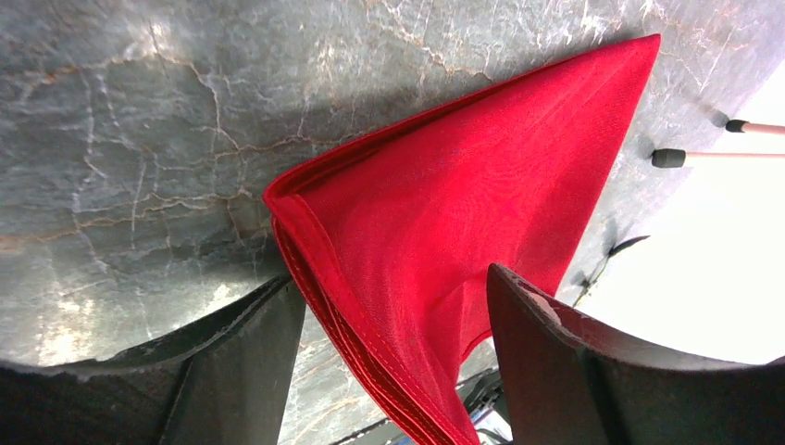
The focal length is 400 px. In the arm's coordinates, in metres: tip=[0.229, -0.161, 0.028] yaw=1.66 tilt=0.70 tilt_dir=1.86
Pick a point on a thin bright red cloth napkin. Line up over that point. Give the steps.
Thin bright red cloth napkin: at (462, 190)
Where the gripper would land: (379, 261)
Gap right in the image: about 0.051 m
Gap up in the image: about 0.006 m
Image right, in the arm's axes = (cos(yaw), sin(yaw)) = (cos(1.66), sin(1.66)) = (-0.089, 0.996)
Image up, in the arm's axes = (-sin(yaw), cos(yaw)) = (-0.996, -0.089)
Move = gap right * image right + gap up * image up = 0.051 * (-0.089, 0.996) + 0.006 * (-0.996, -0.089) = (-0.011, 0.050) m
Target = tip + move = (0.229, -0.161) + (-0.011, 0.050) = (0.218, -0.111) m
Length of the move = sqrt((-0.011)^2 + 0.050^2) = 0.051 m
Already lined up (within 0.02 m)? 0.051 >= 0.02, so no
